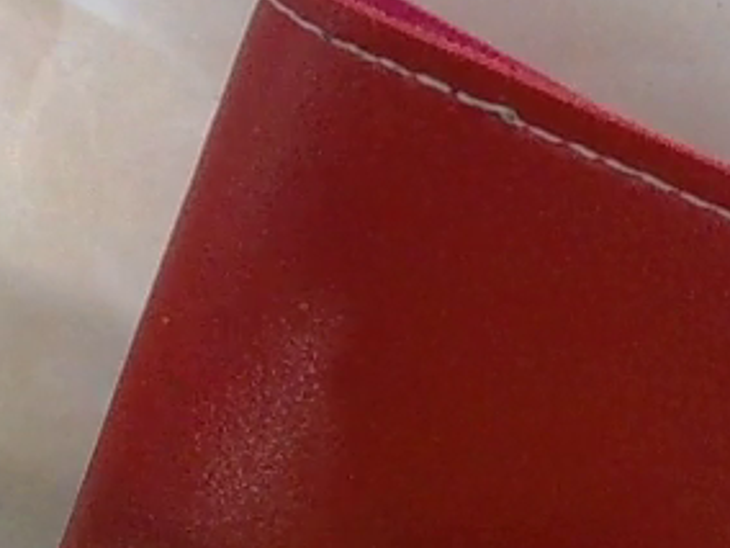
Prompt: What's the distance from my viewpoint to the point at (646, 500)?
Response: 8.2 cm

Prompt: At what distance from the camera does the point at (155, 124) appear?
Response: 10.2 cm

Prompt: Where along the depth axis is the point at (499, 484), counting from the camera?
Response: 8.6 cm

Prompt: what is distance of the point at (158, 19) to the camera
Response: 9.9 cm

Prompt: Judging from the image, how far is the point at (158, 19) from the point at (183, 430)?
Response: 3.9 cm

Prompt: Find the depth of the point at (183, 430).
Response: 9.5 cm

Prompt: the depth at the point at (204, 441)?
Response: 9.4 cm

